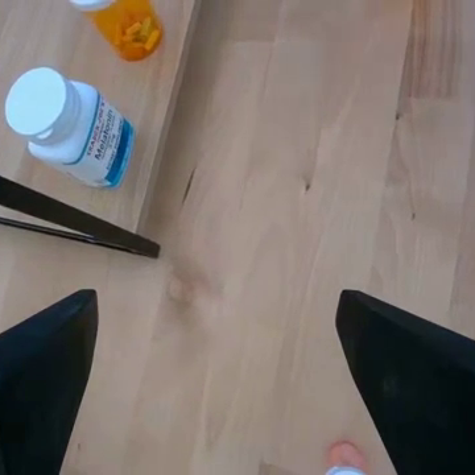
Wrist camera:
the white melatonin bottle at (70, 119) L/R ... left
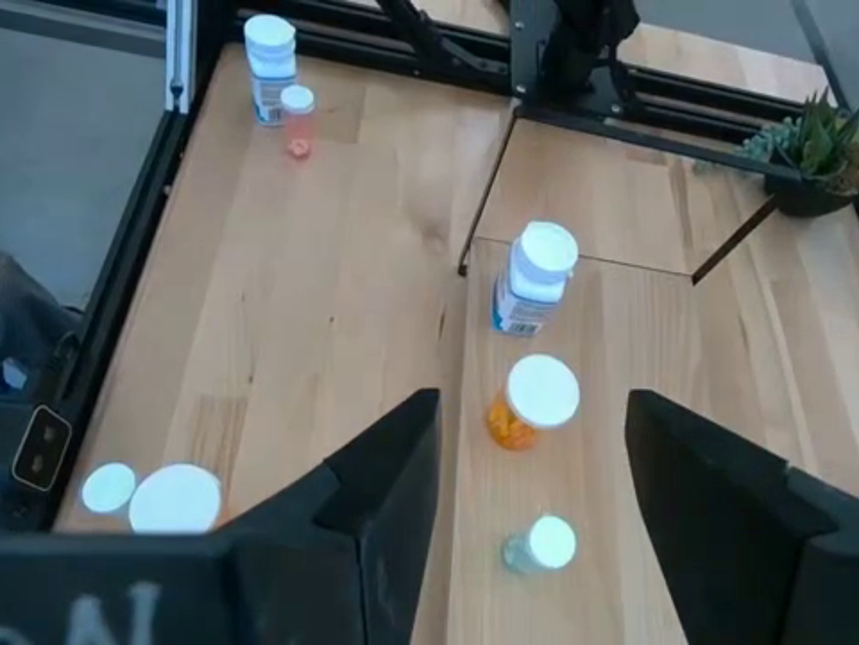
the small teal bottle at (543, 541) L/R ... right
